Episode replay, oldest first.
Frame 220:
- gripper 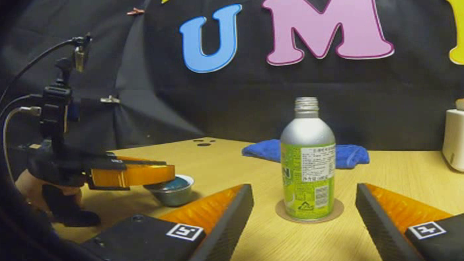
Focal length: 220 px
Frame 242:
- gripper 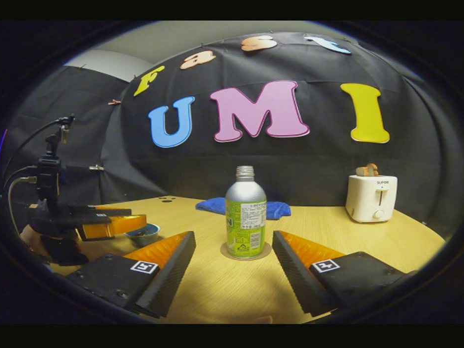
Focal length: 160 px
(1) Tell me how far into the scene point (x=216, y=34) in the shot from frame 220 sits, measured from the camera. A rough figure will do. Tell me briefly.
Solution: Roughly 698 mm.
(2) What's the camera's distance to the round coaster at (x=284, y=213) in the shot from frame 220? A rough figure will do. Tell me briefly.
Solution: Maybe 276 mm.
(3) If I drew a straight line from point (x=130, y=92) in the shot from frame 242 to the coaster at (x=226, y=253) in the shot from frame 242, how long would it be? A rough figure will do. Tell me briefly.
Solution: Approximately 1208 mm.
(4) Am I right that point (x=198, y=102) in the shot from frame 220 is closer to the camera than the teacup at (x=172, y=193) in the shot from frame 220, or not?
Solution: no
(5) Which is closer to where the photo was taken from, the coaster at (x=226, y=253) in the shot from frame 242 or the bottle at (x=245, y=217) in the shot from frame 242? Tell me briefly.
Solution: Should be the bottle.
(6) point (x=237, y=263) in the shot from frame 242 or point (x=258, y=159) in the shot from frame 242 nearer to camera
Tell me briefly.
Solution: point (x=237, y=263) in the shot from frame 242
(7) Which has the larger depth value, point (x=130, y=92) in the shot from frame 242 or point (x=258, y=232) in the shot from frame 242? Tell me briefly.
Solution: Looks like point (x=130, y=92) in the shot from frame 242.
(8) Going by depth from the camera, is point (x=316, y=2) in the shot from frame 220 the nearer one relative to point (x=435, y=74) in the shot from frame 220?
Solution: no
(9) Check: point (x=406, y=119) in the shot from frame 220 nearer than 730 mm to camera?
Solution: yes
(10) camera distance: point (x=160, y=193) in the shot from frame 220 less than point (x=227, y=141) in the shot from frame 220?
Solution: yes
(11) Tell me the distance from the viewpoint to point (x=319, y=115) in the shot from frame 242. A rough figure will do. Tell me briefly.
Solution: Depth: 464 mm.
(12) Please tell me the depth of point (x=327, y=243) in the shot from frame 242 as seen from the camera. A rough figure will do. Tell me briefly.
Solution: Roughly 254 mm.
